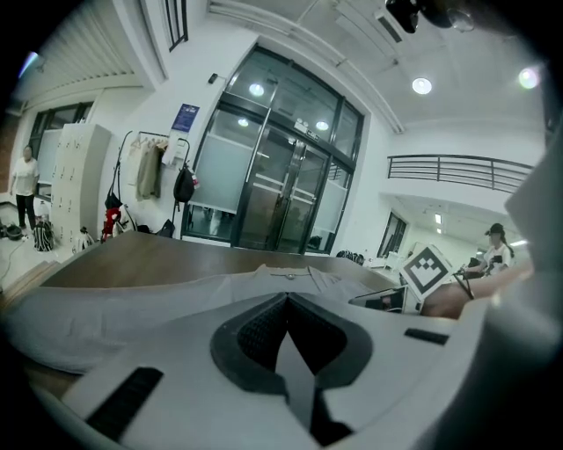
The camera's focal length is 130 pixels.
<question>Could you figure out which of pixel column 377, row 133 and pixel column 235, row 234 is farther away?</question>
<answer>Pixel column 377, row 133</answer>
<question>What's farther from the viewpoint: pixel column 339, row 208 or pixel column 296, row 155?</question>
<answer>Pixel column 339, row 208</answer>
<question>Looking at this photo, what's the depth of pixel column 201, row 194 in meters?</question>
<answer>2.03 m</answer>
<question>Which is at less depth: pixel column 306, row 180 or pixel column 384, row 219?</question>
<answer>Pixel column 306, row 180</answer>
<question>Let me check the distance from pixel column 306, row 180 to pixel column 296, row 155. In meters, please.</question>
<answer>0.57 m</answer>
